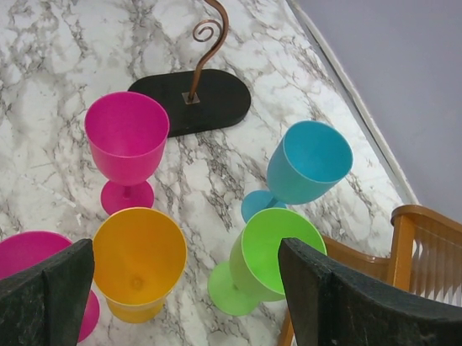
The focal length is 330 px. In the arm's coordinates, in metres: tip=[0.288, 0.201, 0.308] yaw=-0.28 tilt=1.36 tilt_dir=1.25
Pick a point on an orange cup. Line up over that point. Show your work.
Orange cup: pixel (139, 252)
Spot straight below the gripper: (157, 303)
Offset right in the picture ≈ -0.016 m
Offset up in the picture ≈ 0.061 m
Picture right, in the arm's axes = (cos(yaw), sin(yaw)) = (cos(-0.28), sin(-0.28)) = (0.961, -0.276)
Picture up, in the arm's axes = (-sin(yaw), cos(yaw)) = (0.276, 0.961)
Move = offset right × picture right + offset up × picture up = -0.016 × (0.961, -0.276) + 0.061 × (0.276, 0.961) = (0.001, 0.063) m
New position = tip + move = (0.288, 0.201) + (0.001, 0.063) = (0.289, 0.264) m
Distance to move = √(0.001² + 0.063²) = 0.063 m
Lined up already (within 0.02 m)? 0.063 ≥ 0.02, so no
